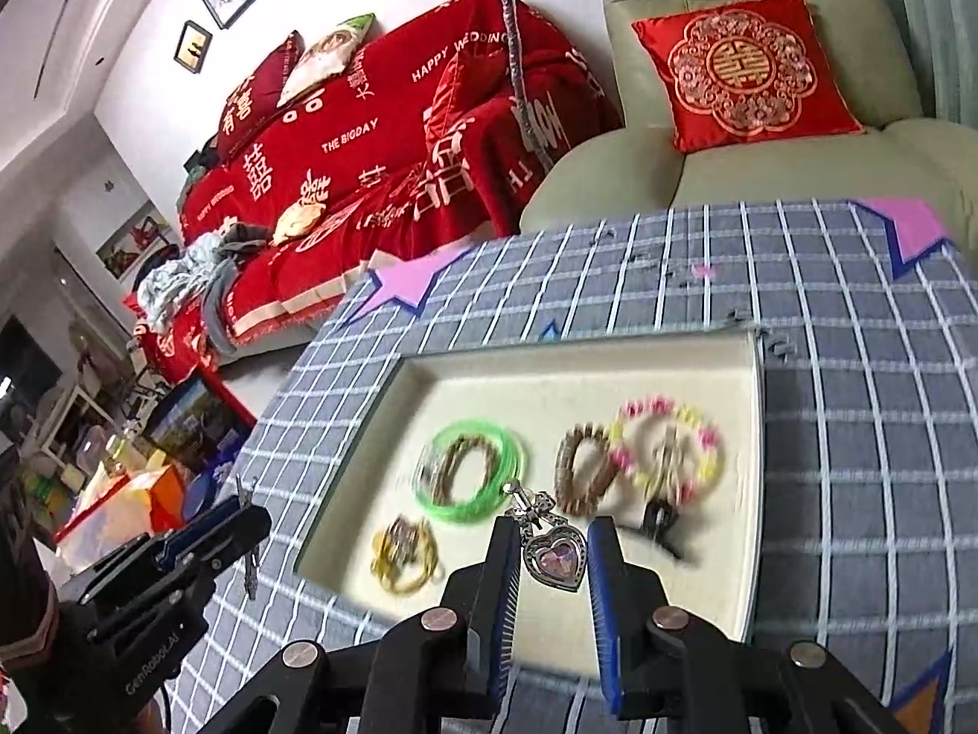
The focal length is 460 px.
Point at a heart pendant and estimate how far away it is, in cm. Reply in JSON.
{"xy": [556, 555], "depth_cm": 13.3}
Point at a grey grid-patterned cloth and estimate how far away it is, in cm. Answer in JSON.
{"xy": [920, 532], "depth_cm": 18.3}
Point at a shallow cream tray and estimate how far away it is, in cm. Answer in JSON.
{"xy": [544, 388], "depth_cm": 34.5}
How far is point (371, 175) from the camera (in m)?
1.456
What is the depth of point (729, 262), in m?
0.363
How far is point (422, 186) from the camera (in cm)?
89.3
